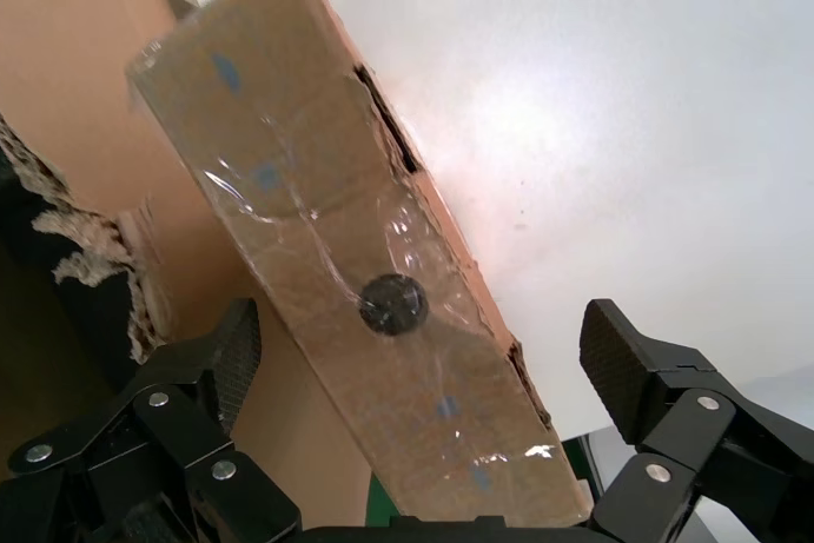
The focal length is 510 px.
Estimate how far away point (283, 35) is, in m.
0.123
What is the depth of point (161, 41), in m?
0.126
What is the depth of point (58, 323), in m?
0.478
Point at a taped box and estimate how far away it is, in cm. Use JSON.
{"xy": [256, 85], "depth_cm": 12.7}
